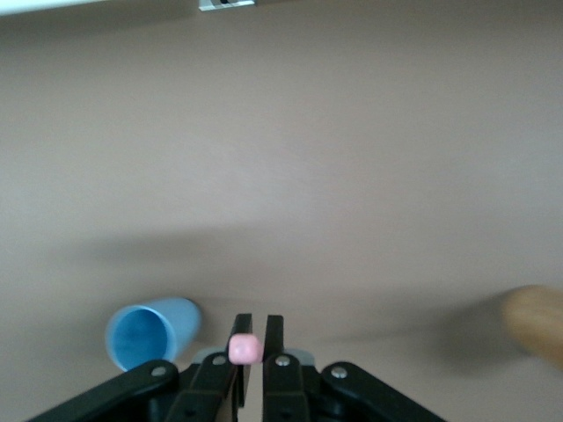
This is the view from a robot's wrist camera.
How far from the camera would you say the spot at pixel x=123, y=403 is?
9.6 centimetres.
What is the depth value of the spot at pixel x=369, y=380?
Estimated at 10.6 centimetres.
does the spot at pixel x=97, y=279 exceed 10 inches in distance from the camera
Yes.
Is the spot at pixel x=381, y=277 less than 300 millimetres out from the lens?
No.
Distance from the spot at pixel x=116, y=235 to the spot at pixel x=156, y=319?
I get 14.5 centimetres.
